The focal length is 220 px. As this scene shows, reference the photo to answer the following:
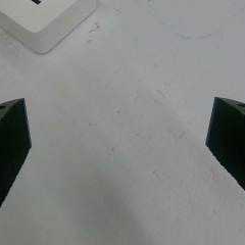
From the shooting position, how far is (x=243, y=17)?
255mm

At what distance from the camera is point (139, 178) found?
17.9 cm

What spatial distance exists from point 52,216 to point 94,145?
62 mm

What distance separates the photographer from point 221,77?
0.22 meters

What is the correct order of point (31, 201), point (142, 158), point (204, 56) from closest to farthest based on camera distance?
1. point (31, 201)
2. point (142, 158)
3. point (204, 56)

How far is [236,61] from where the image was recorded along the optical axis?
23.3 cm

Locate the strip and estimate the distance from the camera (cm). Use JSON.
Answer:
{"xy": [43, 20], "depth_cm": 18.4}

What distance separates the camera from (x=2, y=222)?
154 millimetres

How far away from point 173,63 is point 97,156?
118mm

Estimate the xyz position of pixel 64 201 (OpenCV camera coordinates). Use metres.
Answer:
(-0.044, 0.060, 0.165)

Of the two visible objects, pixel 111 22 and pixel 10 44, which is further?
pixel 111 22

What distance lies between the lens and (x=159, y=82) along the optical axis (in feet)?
0.70

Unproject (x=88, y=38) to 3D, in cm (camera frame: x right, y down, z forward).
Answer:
(-3.5, -8.5, 22.0)

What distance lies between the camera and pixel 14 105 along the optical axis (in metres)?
0.09

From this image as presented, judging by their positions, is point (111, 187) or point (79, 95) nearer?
point (111, 187)

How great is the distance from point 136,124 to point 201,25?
0.14m

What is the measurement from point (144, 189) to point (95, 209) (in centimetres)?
4.1

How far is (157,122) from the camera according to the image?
7.82 inches
